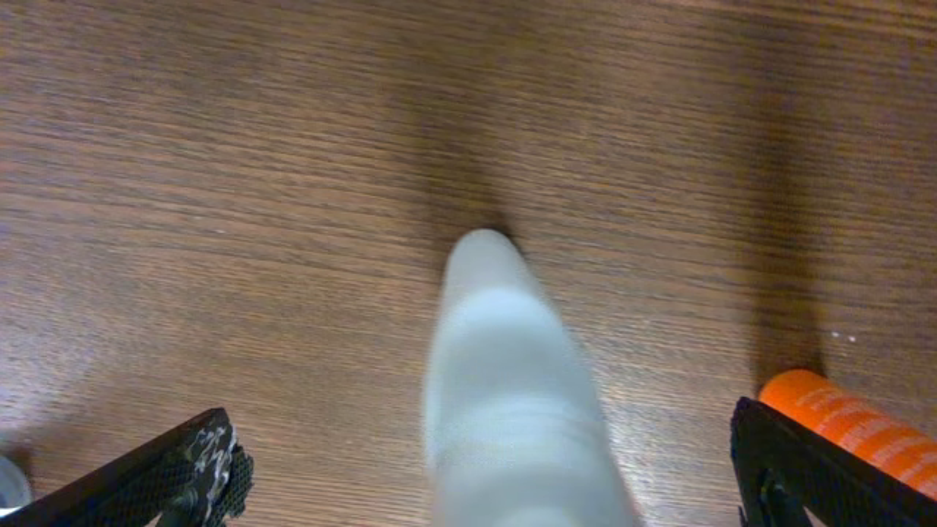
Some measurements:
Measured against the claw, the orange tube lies right.
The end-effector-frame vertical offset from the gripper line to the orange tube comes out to 1.2 in down.
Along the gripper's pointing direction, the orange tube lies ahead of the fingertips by 1.1 in.
